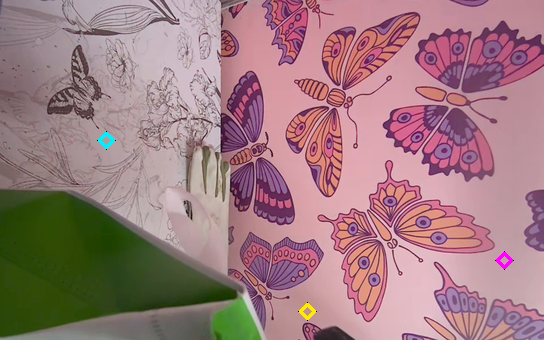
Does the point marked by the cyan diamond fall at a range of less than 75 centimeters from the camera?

Yes.

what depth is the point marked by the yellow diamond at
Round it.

60 centimeters.

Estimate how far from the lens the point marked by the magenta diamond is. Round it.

52 centimeters.

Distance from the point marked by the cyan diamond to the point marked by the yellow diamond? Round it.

48 centimeters.

